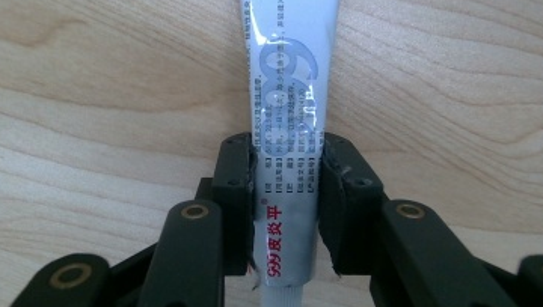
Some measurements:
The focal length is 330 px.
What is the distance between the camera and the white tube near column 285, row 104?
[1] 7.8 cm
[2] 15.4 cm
1

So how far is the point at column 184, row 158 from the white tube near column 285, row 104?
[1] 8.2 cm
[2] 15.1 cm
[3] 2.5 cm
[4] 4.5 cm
4

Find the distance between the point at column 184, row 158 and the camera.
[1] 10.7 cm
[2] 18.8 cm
1

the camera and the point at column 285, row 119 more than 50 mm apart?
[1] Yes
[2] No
1

